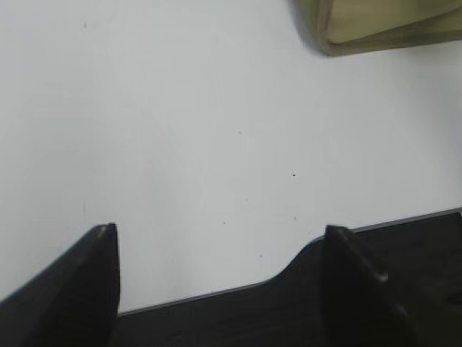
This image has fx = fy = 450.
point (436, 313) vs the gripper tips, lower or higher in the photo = lower
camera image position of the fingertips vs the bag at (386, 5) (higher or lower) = lower
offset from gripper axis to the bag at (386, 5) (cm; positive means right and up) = (14.2, 3.9)
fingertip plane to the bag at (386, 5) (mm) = 295
